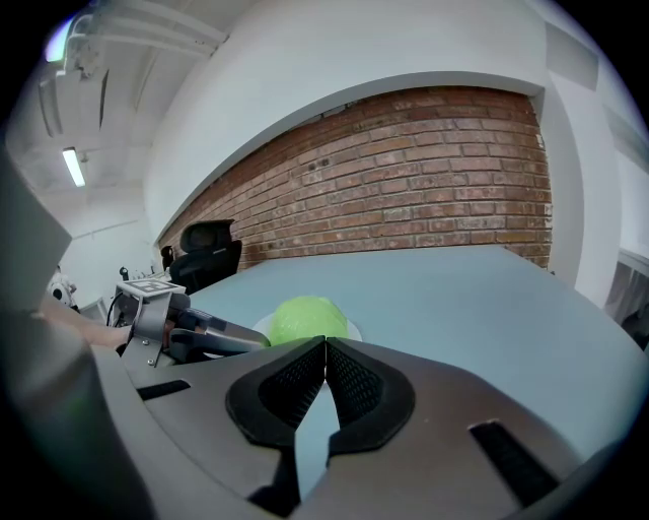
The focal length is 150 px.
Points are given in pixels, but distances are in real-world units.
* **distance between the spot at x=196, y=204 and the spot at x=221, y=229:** 97.2 centimeters
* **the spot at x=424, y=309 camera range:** 24.0 centimeters
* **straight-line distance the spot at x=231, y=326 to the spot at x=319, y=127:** 82.6 centimeters
